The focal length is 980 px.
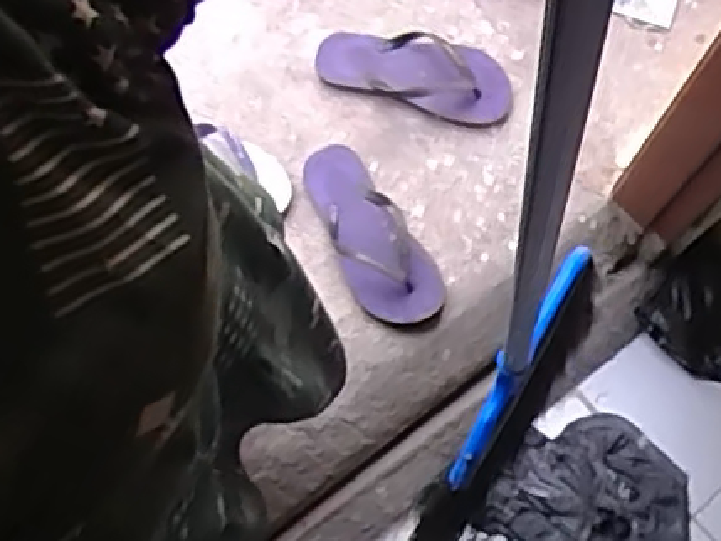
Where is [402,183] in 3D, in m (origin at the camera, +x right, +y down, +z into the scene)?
(0.055, -0.113, 1.284)

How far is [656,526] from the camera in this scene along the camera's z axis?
1.241 metres

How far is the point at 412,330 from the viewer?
4.033ft

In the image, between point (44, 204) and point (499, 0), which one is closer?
point (44, 204)

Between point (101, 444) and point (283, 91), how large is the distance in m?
1.052

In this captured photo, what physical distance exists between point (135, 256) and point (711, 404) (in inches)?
45.77

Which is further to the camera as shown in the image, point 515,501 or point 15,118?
point 515,501

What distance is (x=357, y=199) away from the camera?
1.249m

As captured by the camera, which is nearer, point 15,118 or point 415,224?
point 15,118

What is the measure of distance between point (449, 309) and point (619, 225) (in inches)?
9.84

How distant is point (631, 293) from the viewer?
1.307 m

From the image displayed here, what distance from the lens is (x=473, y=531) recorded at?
4.232 feet

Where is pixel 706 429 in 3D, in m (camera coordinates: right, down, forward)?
(0.465, 0.213, 1.294)

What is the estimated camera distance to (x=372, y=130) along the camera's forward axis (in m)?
1.302

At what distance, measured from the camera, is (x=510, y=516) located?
127.8 centimetres

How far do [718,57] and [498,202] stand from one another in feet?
1.552

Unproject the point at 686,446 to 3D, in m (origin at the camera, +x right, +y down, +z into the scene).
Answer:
(0.436, 0.235, 1.290)

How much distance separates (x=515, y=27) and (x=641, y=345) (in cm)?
46.8

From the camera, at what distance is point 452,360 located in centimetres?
125.0

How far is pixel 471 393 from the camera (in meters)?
1.275

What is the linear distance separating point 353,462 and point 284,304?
49.3 centimetres
